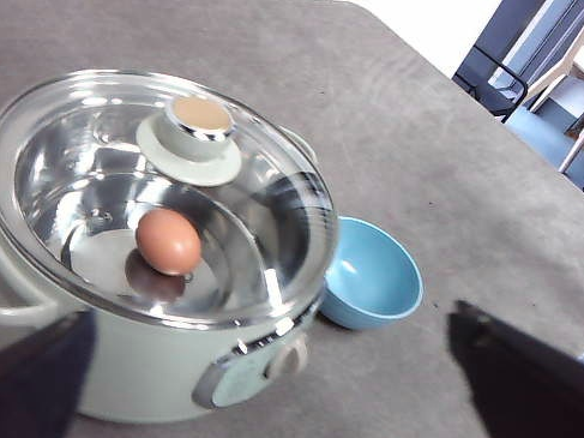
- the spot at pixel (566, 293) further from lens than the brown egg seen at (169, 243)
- yes
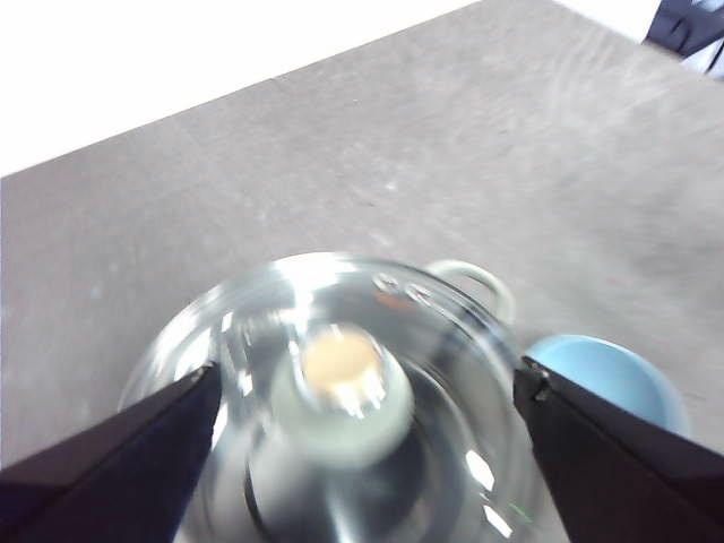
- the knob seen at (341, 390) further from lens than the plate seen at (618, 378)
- no
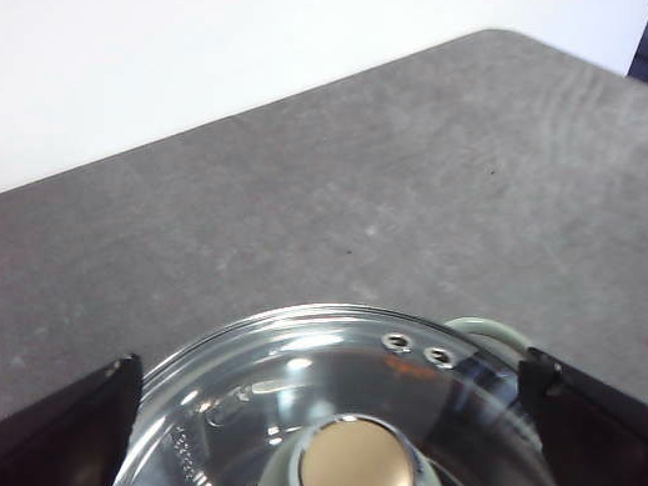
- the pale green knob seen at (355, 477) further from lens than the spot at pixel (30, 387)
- no
